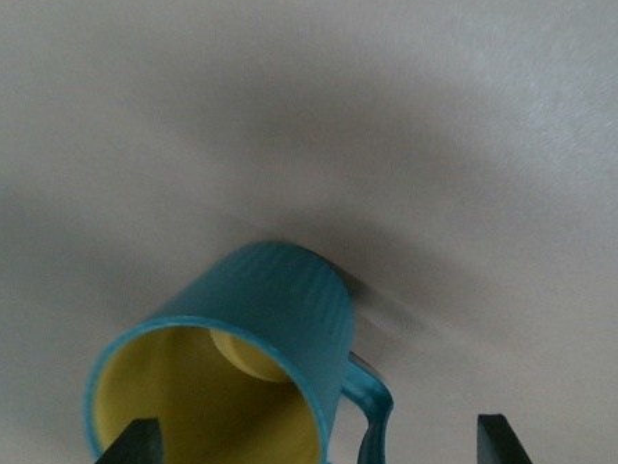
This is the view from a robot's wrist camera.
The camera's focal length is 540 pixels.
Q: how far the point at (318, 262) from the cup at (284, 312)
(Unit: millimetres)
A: 58 mm
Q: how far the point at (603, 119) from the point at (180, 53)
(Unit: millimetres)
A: 183 mm
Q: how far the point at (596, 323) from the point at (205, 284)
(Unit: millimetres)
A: 171 mm
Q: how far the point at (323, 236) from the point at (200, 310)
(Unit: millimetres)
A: 85 mm
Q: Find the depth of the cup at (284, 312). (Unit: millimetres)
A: 191 mm
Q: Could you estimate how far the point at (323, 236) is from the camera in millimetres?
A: 249 mm
